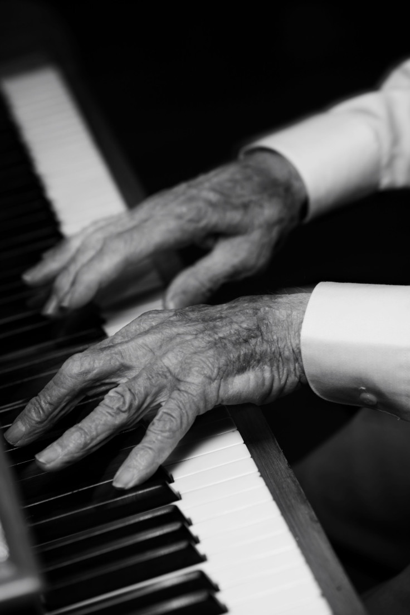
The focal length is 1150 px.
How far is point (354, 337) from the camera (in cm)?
70.2
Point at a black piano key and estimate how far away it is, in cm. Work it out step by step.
Location: (123, 574)
Endpoints: (45, 598), (196, 549)
Span in the image = sqrt((196 - 45)^2 + (598 - 549)^2) = 159 px
Real span: about 8.5 cm
Distance = focal length * real span / span in the image = 1150 * 8.5 / 159 = 61.5 cm
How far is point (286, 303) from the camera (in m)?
0.738
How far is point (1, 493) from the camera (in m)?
0.576
